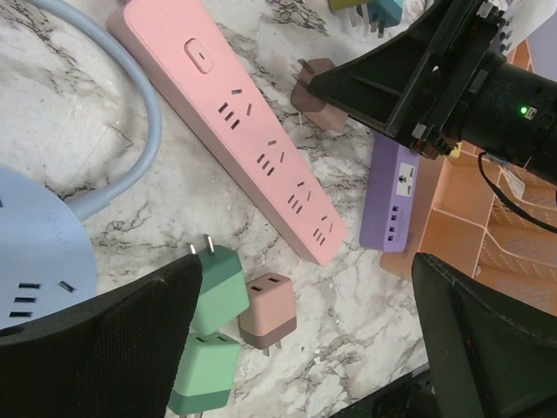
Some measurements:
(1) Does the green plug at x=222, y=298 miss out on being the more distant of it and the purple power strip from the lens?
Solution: yes
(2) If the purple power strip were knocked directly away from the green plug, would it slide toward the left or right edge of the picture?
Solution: right
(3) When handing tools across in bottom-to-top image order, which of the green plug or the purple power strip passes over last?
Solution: the purple power strip
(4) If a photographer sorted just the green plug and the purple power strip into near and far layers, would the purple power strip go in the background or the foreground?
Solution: the background
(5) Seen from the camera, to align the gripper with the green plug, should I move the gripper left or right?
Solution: left
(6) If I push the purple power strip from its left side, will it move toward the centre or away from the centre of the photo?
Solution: away from the centre
